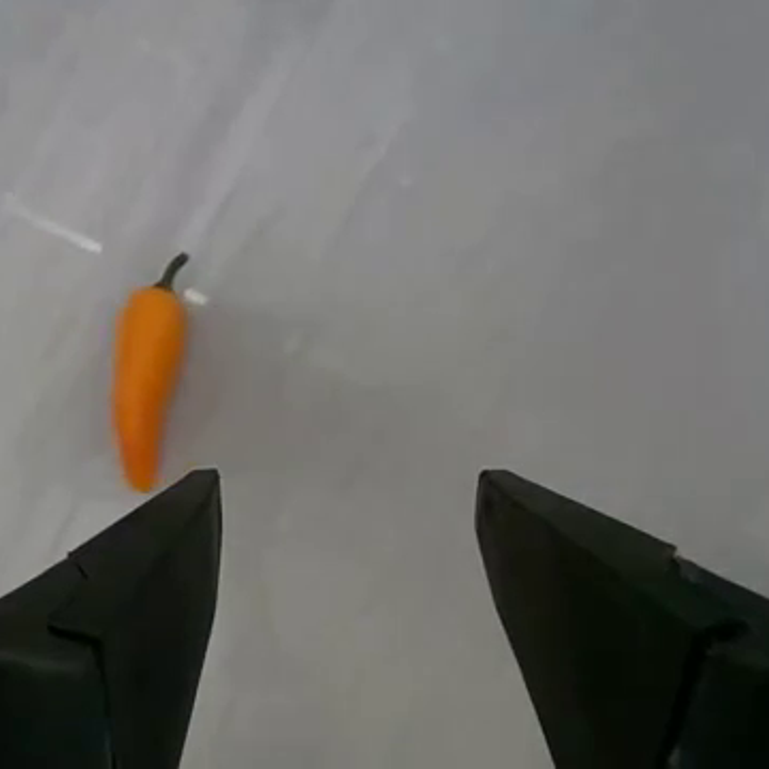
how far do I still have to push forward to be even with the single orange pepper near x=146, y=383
3.0 inches
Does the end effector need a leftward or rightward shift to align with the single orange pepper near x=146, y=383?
Left
